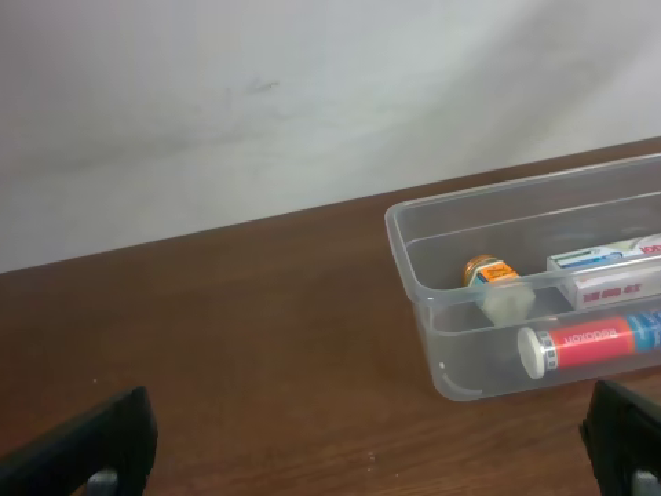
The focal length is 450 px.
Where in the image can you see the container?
(417, 262)

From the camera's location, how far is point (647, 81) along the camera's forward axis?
0.57 m

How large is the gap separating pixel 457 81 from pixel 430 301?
42.0 centimetres

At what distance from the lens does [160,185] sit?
622 millimetres

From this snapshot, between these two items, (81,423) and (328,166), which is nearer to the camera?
(81,423)

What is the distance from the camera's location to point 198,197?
631 millimetres

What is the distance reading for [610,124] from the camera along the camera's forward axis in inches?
23.59

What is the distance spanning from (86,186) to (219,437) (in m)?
0.44

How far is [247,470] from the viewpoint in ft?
0.95

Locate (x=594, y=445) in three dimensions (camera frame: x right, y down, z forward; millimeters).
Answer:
(55, 41, 88)

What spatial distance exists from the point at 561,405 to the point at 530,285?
96 millimetres

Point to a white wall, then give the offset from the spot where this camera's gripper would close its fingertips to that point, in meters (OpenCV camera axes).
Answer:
(277,95), offset (-0.074, -0.225, 0.476)

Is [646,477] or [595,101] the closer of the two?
[646,477]

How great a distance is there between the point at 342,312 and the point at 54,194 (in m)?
0.45

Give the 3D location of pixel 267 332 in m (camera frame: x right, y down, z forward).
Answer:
(-0.055, 0.076, 0.411)

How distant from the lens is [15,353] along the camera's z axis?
1.567 ft

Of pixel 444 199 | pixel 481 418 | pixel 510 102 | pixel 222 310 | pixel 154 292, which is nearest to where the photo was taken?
pixel 481 418

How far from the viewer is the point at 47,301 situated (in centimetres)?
56.4

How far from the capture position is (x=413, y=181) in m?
0.63
